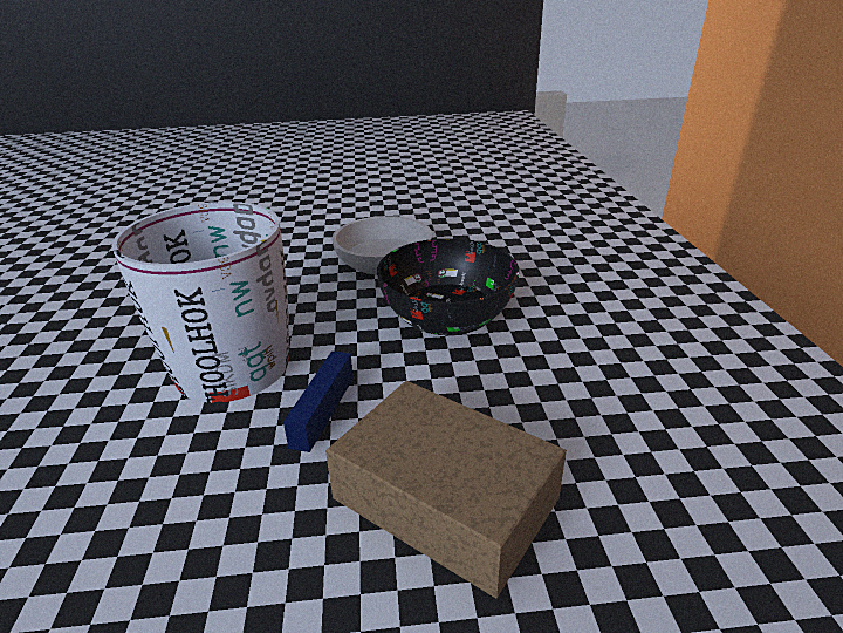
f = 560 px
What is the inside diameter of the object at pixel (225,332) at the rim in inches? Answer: 3.2
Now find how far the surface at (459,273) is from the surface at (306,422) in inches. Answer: 7.5
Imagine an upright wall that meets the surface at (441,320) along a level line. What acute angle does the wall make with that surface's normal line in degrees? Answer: 68
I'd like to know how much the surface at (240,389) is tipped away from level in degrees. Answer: 81
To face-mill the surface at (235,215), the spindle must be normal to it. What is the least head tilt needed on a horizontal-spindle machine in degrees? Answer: 1
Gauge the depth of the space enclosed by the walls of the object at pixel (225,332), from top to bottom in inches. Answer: 3.5
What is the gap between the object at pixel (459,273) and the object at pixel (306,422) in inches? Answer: 2.0
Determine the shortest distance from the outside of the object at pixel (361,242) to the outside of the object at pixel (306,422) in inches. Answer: 4.6
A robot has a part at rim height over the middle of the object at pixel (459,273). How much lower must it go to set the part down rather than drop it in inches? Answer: 1.2
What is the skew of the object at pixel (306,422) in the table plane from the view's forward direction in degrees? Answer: 16
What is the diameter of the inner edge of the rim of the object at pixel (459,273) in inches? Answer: 3.6
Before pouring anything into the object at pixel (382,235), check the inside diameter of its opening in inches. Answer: 3.0
